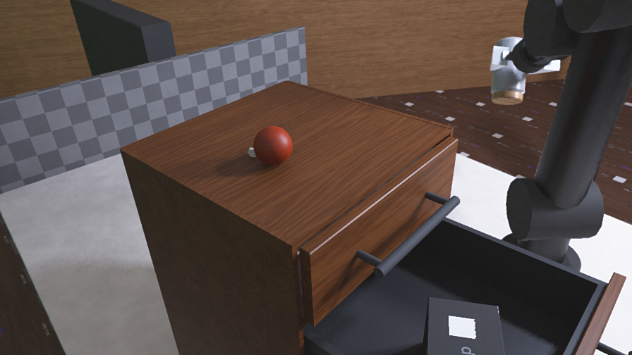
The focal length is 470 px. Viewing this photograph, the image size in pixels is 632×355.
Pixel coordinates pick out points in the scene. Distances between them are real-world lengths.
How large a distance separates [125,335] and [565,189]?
2.484 ft

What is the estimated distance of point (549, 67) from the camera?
2.937ft

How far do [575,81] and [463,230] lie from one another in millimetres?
284

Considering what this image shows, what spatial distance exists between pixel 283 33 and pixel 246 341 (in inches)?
48.30

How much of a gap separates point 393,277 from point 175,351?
39.1cm

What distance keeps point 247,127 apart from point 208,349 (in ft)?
0.968

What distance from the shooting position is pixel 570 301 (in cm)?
51.7

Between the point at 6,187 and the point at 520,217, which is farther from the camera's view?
the point at 6,187

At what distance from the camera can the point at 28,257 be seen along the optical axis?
0.968 m

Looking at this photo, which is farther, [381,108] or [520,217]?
[520,217]

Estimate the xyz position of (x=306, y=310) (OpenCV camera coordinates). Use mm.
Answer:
(-8, 119, 418)

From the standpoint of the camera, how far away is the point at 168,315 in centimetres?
66.4

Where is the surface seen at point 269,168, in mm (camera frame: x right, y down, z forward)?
(-48, -9, 479)

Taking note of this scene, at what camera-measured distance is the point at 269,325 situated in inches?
18.20

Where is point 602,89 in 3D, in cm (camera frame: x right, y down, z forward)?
(39.0, -11.9, 63.8)

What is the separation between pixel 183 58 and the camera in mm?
1357

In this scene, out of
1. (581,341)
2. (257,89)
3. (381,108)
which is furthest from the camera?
(257,89)

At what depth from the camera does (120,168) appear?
4.168ft

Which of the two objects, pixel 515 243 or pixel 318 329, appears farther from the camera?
pixel 515 243

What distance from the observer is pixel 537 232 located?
78.2cm

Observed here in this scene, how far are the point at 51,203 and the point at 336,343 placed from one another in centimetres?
91.4

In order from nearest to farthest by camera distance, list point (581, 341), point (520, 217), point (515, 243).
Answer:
point (581, 341), point (520, 217), point (515, 243)

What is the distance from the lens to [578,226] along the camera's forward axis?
2.533 feet
